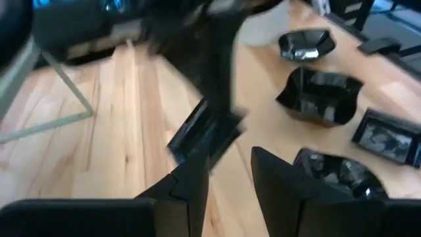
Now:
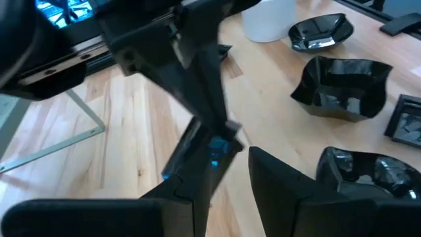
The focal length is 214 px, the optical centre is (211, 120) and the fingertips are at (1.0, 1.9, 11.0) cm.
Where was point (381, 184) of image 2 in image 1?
[343, 182]
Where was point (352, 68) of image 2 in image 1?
[331, 80]
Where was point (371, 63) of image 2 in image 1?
[347, 78]
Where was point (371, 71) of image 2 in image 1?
[346, 84]
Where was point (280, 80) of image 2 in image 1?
[267, 84]
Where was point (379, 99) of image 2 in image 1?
[351, 110]
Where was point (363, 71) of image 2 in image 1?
[339, 84]
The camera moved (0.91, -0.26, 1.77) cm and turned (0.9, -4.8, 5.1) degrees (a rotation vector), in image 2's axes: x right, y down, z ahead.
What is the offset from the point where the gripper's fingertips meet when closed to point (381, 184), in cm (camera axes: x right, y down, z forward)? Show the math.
Same point in image 1: (343, 182)
Lens distortion: small
Without the rotation = (343, 182) rotated by (-0.9, 4.8, -5.1) degrees = (375, 176)
Disparity in y = 176 - 184 = -8 px, too small to triangulate
Estimated depth ~ 18.4 cm
Right of the camera ~ 14.8 cm
Down from the camera ~ 5.6 cm
From the fingertips = (right, down, depth) - fingertips = (14.8, 5.6, 18.4) - (1.0, 1.9, 11.0) = (13.8, 3.7, 7.4) cm
Would closing now pinch that exact spot? no
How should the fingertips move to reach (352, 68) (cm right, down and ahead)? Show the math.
Same point in image 1: (331, 80)
Lens distortion: small
Without the rotation = (331, 80) rotated by (-0.9, 4.8, -5.1) degrees = (351, 70)
Disparity in y = 70 - 68 = 2 px, too small to triangulate
Estimated depth ~ 26.1 cm
Right of the camera ~ 17.4 cm
Down from the camera ~ -6.5 cm
From the fingertips = (right, down, depth) - fingertips = (17.4, -6.5, 26.1) - (1.0, 1.9, 11.0) = (16.4, -8.4, 15.1) cm
Would closing now pinch that exact spot? no
